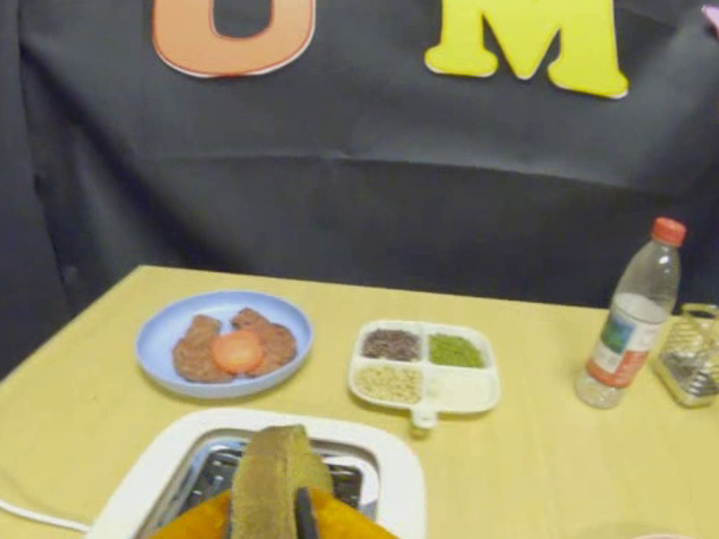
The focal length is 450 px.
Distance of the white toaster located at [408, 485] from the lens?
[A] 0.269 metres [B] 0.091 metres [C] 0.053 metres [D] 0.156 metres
D

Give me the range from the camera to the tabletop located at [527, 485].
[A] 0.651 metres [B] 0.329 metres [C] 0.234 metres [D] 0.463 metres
B

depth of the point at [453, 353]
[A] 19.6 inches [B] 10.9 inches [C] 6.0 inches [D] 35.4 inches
A

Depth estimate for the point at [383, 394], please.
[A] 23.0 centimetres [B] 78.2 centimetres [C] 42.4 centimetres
C

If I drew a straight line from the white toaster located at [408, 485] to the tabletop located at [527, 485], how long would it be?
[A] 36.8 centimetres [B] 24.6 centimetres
B

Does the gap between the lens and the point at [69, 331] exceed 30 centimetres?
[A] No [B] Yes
B

